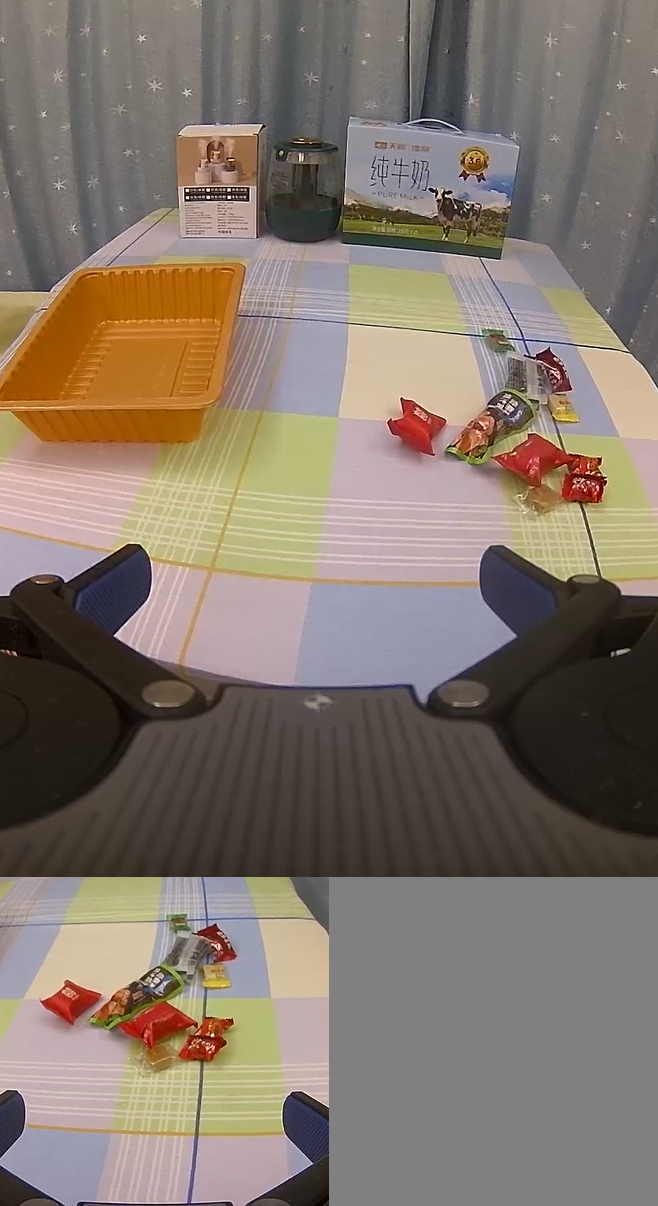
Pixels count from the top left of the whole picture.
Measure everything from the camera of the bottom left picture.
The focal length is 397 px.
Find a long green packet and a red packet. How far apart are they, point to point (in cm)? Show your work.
Long green packet: pixel (140, 995), depth ≈ 42.3 cm
Red packet: pixel (71, 1000), depth ≈ 41.6 cm
Gap across the image ≈ 7.3 cm
Depth gap = 42.3 − 41.6 = 0.7 cm
Total distance = √(gap across the image² + depth gap²) = √(7.3² + 0.7²) = 7.3 cm
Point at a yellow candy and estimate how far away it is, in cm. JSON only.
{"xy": [217, 976], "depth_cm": 45.1}
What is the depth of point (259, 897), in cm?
60.5
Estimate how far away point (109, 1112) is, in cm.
33.7
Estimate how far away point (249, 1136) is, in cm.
30.7
